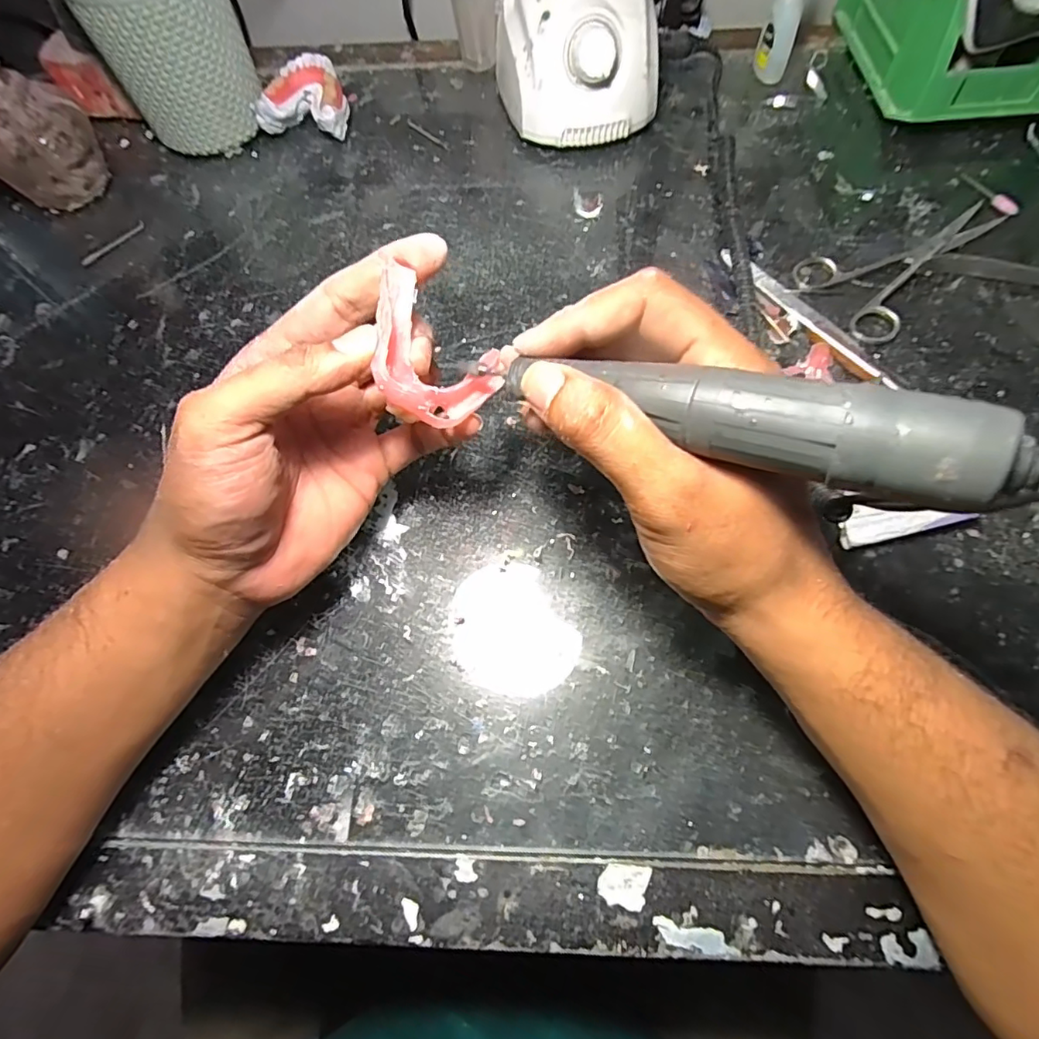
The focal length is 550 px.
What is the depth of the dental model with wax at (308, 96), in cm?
40.7
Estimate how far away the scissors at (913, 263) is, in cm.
34.0
